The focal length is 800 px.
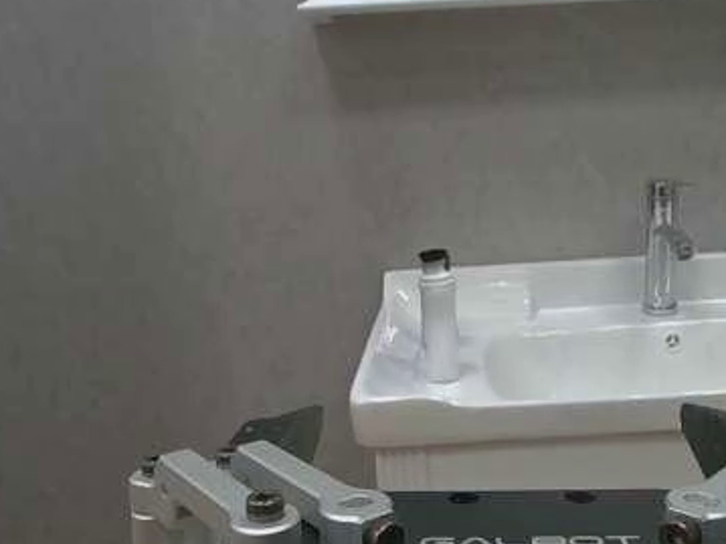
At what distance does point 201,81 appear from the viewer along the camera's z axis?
3.806 ft

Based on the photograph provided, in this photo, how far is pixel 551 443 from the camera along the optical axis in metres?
0.732

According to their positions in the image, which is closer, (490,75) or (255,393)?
(490,75)

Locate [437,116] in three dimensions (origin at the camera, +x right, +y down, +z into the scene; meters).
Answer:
(0.109, -0.224, 1.135)

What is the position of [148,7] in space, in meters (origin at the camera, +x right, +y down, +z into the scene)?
(-0.299, -0.374, 1.147)

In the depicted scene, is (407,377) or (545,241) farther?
(545,241)

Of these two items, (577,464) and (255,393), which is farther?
(255,393)

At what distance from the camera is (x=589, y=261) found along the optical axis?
3.747 ft

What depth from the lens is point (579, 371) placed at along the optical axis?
104.2 centimetres

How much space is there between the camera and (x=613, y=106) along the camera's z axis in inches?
43.58

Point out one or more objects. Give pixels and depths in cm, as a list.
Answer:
- small white bottle (441,318): 87.7 cm

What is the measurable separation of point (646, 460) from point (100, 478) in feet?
2.917

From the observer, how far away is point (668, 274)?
1.068 meters

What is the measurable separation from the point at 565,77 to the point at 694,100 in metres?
0.192

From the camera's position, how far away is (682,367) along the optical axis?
3.390 ft

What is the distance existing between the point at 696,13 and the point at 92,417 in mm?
1081

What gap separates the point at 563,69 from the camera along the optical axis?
3.620 feet

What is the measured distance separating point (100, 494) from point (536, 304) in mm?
738
